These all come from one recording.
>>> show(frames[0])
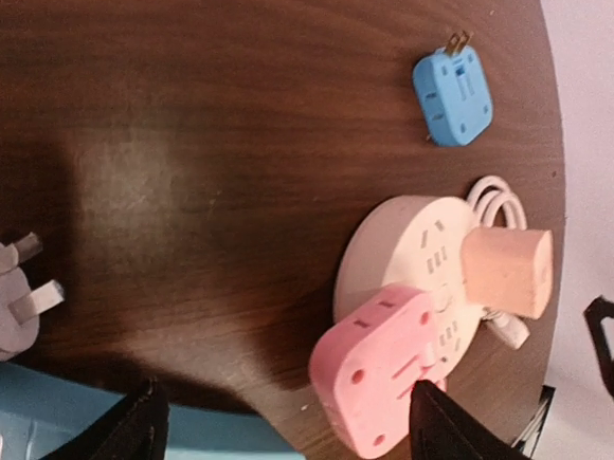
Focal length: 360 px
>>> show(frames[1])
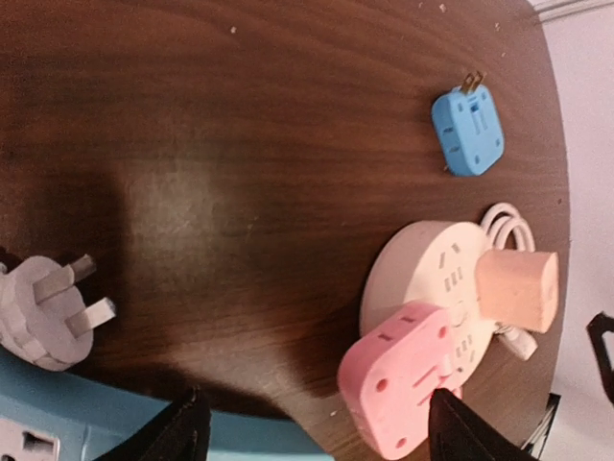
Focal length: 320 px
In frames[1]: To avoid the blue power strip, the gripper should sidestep right.
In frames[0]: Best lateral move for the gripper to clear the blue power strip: right.
